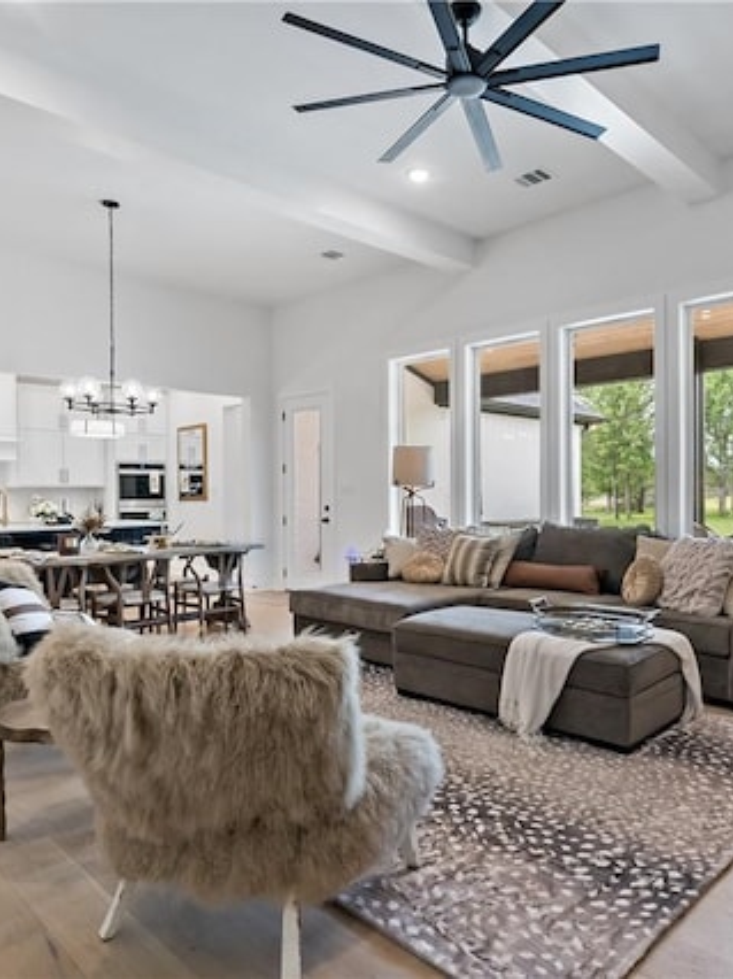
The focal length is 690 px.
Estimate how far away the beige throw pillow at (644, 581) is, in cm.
413.3
